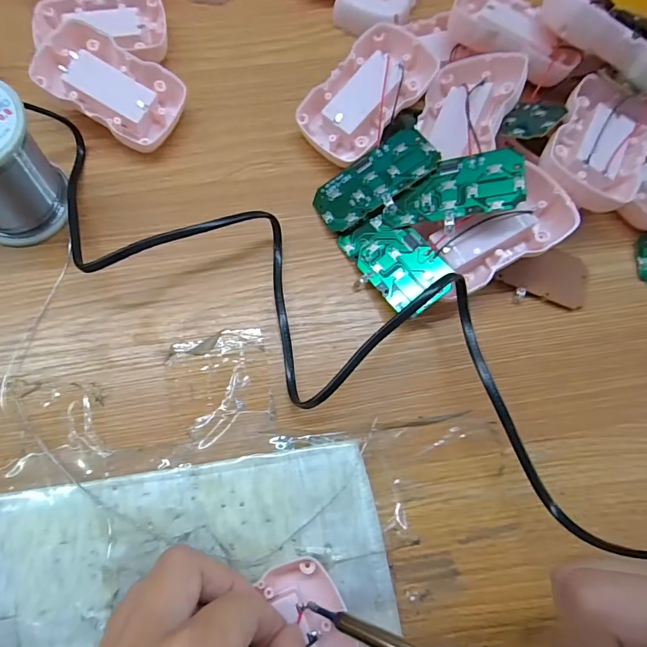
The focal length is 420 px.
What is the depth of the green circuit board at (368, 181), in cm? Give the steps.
Edge pixels: (322, 220), (429, 143)
Physical span: about 8.1 cm
Span in the image = sqrt((429 - 322)^2 + (220 - 143)^2) = 132 px
Distance from the camera = focal length * physical span / span in the image = 420 * 8.1 / 132 = 25.8 cm
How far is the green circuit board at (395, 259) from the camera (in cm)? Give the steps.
Edge pixels: (366, 221), (420, 294)
Physical span: about 5.4 cm
Span in the image = sqrt((420 - 366)^2 + (294 - 221)^2) = 91 px
Distance from the camera = focal length * physical span / span in the image = 420 * 5.4 / 91 = 24.9 cm
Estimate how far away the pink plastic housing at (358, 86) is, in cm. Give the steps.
Edge pixels: (418, 38), (313, 146)
Physical span: about 9.9 cm
Span in the image = sqrt((418 - 313)^2 + (146 - 38)^2) = 151 px
Distance from the camera = focal length * physical span / span in the image = 420 * 9.9 / 151 = 27.5 cm
